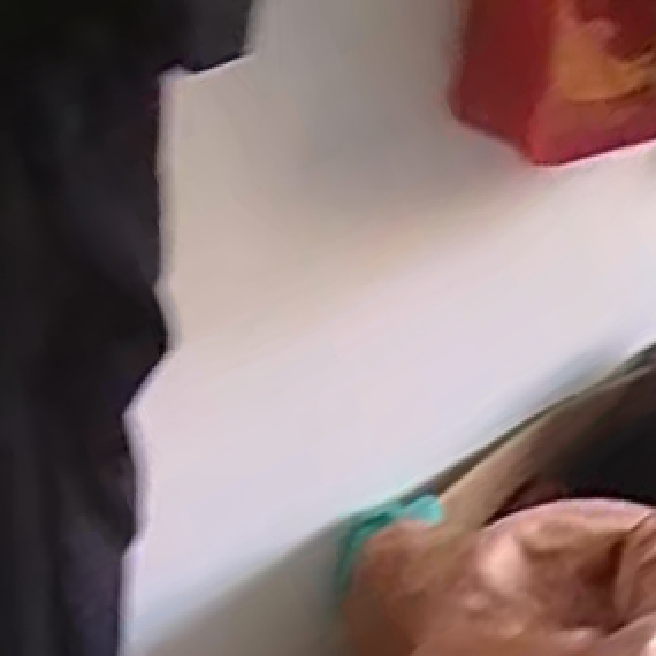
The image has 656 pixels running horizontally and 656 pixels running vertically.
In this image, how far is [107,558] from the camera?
1012mm

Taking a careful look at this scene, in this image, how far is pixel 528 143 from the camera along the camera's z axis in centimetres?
99.0

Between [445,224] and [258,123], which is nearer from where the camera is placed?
[258,123]

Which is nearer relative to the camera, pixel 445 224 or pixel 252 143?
pixel 252 143

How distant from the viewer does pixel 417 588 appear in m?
1.201

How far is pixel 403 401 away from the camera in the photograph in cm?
127.7

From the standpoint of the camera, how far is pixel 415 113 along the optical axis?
105.6 centimetres

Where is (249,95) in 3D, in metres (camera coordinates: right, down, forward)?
(-0.054, -0.161, 0.930)

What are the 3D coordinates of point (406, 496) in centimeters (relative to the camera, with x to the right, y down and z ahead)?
(7.7, 16.3, 133.0)

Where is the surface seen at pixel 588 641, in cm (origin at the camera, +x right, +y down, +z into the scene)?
(21.1, 25.3, 109.6)

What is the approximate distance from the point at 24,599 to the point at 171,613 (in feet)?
0.872

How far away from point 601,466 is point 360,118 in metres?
0.534

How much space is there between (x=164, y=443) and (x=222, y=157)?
0.295 metres

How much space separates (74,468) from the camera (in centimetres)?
95.6

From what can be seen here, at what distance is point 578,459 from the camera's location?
54.51 inches

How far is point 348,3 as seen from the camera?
921 mm

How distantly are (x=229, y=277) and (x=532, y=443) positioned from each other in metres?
0.435

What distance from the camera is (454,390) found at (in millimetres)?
1297

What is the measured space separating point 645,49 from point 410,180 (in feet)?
0.808

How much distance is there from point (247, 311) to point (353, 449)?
0.733ft
